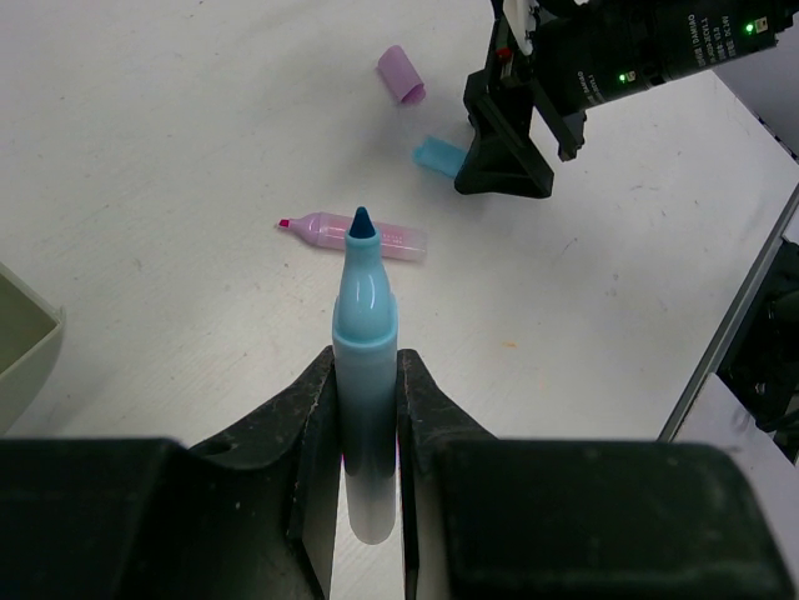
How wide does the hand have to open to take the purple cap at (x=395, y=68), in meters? Approximately 0.025 m.
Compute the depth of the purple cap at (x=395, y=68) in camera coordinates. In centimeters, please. Approximately 38.3 cm.
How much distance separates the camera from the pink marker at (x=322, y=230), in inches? Approximately 12.9 in.
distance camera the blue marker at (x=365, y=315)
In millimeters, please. Approximately 98 mm.
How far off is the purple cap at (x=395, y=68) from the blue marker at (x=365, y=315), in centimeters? Approximately 34.2 cm.
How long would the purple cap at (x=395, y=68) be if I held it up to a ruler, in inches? Approximately 1.8 in.
